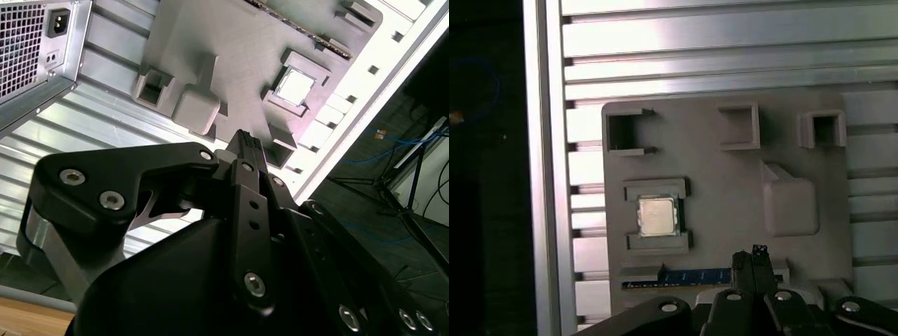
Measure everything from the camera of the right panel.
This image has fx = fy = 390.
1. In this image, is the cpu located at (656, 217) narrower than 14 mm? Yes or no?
no
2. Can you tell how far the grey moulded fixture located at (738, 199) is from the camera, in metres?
around 0.351 m
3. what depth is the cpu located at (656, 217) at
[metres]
around 0.339 m
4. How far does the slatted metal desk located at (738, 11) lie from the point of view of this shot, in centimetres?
around 36.4 cm
